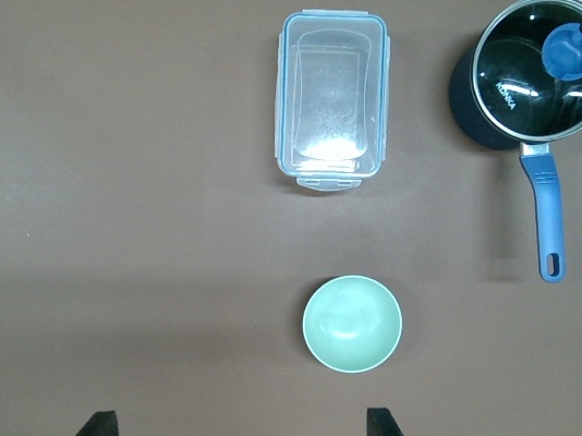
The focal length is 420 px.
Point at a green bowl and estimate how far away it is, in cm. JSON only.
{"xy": [351, 322], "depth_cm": 61.2}
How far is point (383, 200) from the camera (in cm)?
60.8
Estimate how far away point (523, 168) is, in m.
0.547
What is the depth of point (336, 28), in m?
0.532
